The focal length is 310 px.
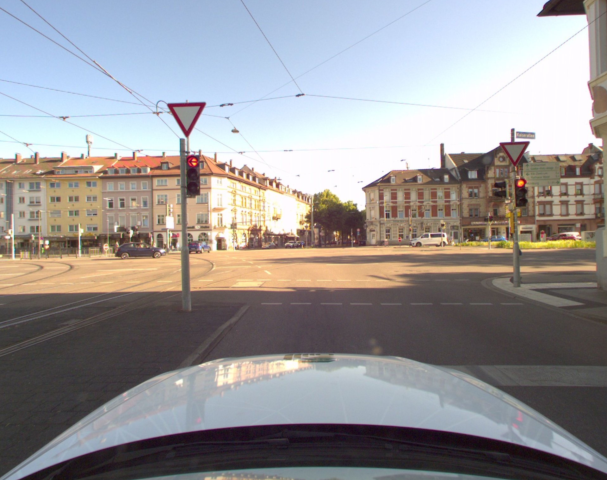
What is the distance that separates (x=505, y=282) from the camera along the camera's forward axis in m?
9.71

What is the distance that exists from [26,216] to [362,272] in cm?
7204

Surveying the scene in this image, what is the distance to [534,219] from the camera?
56766mm

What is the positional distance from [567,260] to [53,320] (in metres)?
22.5

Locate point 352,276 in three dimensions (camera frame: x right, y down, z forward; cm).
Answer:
(186, 137, 1172)

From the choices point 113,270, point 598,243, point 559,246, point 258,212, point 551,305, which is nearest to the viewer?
point 551,305

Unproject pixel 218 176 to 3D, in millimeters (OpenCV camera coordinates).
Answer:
(-16218, -11988, 58676)

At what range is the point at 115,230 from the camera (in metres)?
57.9

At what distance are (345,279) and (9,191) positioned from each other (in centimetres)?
7533

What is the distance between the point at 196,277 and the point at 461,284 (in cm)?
949

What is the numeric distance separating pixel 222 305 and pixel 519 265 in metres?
14.6

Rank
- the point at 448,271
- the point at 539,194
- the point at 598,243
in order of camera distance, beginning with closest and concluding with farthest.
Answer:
the point at 598,243 → the point at 448,271 → the point at 539,194

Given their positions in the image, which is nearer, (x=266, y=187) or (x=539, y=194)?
(x=539, y=194)

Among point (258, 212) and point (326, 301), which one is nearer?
point (326, 301)

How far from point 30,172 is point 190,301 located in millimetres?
74951

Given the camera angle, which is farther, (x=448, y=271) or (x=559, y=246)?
(x=559, y=246)

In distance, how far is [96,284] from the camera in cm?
1065

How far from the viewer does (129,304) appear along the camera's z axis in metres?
6.95

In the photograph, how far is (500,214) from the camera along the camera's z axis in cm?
5587

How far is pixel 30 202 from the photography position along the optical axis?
59737 mm

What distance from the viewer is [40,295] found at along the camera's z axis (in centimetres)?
861

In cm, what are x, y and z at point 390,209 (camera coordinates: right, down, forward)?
(1626, -563, 5750)

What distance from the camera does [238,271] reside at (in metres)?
13.8
